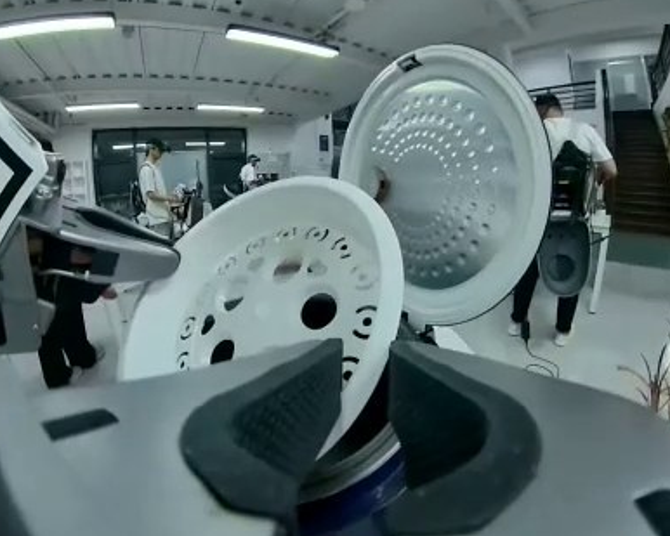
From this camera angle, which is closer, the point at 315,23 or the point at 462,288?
the point at 462,288

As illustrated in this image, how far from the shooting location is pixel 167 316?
20.8 cm

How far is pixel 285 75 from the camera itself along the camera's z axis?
11.163 ft

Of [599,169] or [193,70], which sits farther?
[193,70]

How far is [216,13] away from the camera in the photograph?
5.621 ft

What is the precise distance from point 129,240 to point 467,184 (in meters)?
0.27

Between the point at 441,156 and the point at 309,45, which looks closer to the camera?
the point at 441,156

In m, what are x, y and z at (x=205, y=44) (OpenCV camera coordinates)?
(-1.646, -2.536, 2.287)

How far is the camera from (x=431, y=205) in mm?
229

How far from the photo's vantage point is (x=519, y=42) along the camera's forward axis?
166.1 centimetres

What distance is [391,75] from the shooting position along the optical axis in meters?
0.22

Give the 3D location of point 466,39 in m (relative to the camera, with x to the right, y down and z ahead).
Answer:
(1.482, -2.612, 2.068)

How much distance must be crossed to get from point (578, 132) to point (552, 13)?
1.93m

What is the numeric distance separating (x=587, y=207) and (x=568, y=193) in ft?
0.48

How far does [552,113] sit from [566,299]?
1.16m

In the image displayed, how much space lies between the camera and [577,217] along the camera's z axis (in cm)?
110.7

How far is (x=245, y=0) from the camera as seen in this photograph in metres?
1.62
